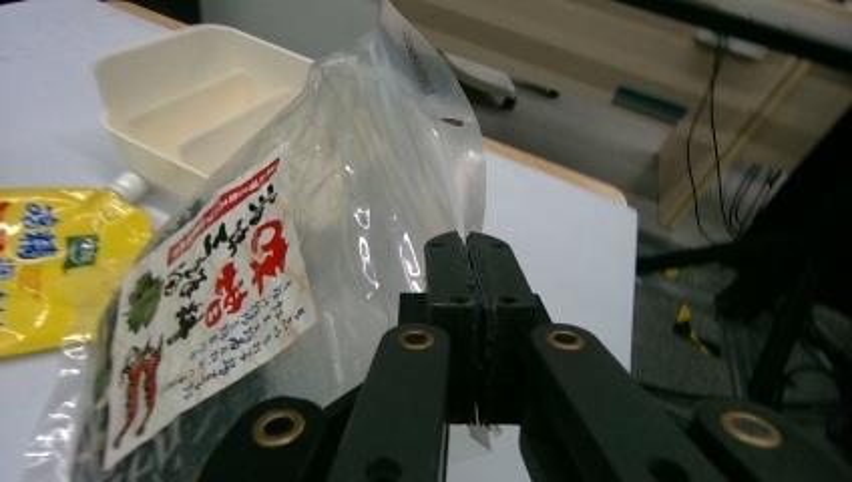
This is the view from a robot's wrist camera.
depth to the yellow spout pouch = 29.6 cm
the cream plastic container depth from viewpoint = 35.9 cm
